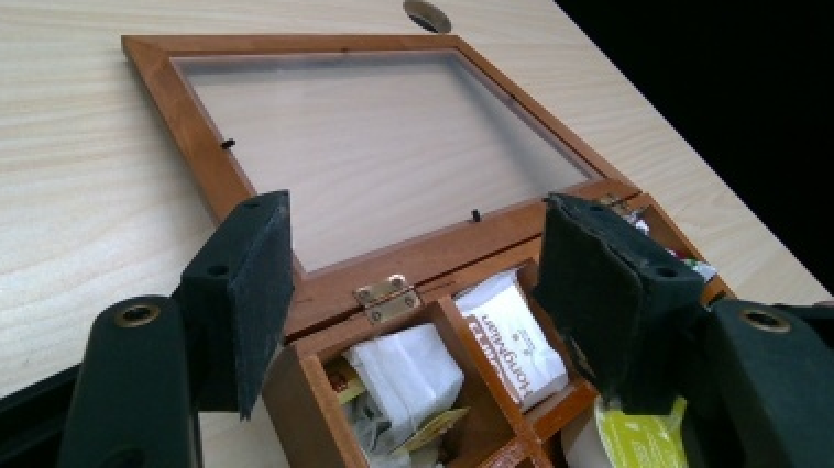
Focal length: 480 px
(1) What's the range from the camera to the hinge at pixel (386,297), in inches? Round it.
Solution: I'd estimate 7 in.
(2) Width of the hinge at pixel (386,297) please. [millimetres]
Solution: I'd put it at 14 mm.
